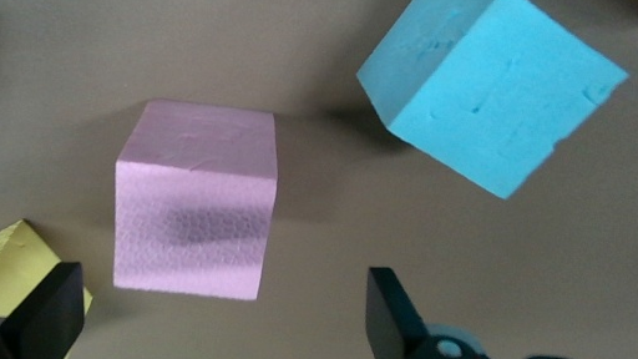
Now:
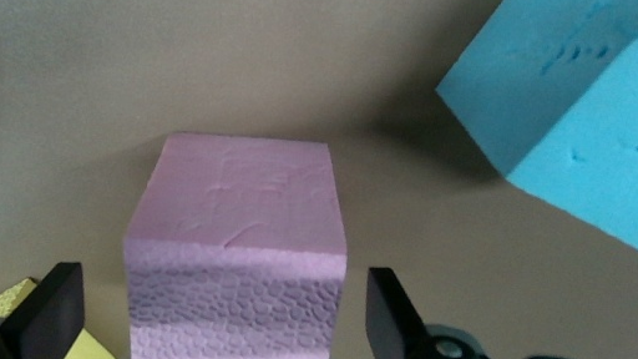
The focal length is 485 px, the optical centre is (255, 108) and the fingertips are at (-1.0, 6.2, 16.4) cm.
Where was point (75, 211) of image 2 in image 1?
[68, 161]
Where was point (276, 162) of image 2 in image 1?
[231, 123]
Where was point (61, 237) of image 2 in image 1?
[54, 184]
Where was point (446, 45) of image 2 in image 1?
[364, 41]
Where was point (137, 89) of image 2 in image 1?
[127, 62]
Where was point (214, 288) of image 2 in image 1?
[181, 203]
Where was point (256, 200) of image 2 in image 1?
[214, 144]
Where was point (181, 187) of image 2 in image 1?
[159, 133]
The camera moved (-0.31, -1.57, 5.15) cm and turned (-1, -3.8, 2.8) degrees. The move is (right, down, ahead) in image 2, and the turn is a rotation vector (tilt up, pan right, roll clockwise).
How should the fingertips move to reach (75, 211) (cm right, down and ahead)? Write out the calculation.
In image 1: (68, 161)
Lens distortion: small
Without the rotation = (68, 161) rotated by (1, 3.8, -2.8) degrees = (107, 159)
Shift in y = 159 - 211 = -52 px
Pixels from centre = 159 - 108 = 51 px
Depth = (focal length * move down - pixels from centre * move ahead) / shift = (485 * (-1.57) - 51 * 5.15) / (-52) = (-761.45 - 262.65) / (-52) = -1024.1 / (-52) = 19.7 cm
Right of the camera = (x - centre x) * depth / focal length = (75 - 255) * 19.7 / 485 = -7.3 cm
Down from the camera = (y - centre y) * depth / focal length = (211 - 108) * 19.7 / 485 = 4.2 cm
From the fingertips = (right, down, depth) - fingertips = (-7.3, 4.2, 19.7) - (-1.0, 6.2, 16.4) = (-6.3, -2.0, 3.3) cm
Between the fingers? no
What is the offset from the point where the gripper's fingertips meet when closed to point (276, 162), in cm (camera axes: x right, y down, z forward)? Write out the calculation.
In image 1: (231, 123)
Lens distortion: small
Without the rotation = (231, 123) rotated by (1, 3.8, -2.8) degrees = (264, 115)
Shift in y = 115 - 162 = -47 px
Pixels from centre = 115 - 108 = 7 px
Depth = (focal length * move down - pixels from centre * move ahead) / shift = (485 * (-1.57) - 7 * 5.15) / (-47) = (-761.45 - 36.05) / (-47) = -797.5 / (-47) = 17.0 cm
Right of the camera = (x - centre x) * depth / focal length = (276 - 255) * 17.0 / 485 = 0.7 cm
Down from the camera = (y - centre y) * depth / focal length = (162 - 108) * 17.0 / 485 = 1.9 cm
From the fingertips = (right, down, depth) - fingertips = (0.7, 1.9, 17.0) - (-1.0, 6.2, 16.4) = (1.7, -4.3, 0.6) cm
Between the fingers? no
